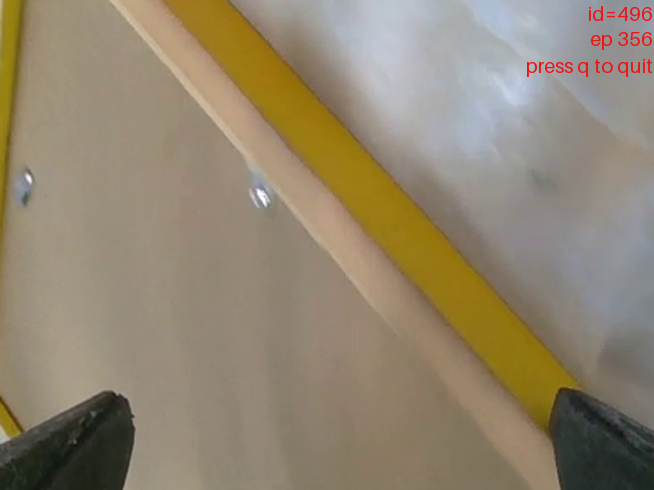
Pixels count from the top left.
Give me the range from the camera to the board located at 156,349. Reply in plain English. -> Roughly 290 mm.
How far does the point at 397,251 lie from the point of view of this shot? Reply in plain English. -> Looks like 167 mm.
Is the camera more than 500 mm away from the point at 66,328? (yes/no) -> no
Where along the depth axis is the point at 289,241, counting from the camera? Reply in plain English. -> 209 mm or so.
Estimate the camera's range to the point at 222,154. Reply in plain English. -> I'd estimate 219 mm.
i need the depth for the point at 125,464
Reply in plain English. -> It's about 144 mm away.
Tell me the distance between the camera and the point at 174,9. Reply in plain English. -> Looks like 194 mm.
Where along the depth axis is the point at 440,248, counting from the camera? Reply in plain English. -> Somewhere near 170 mm.
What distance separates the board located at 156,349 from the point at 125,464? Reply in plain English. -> The distance is about 149 mm.
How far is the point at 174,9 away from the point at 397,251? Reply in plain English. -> I get 89 mm.
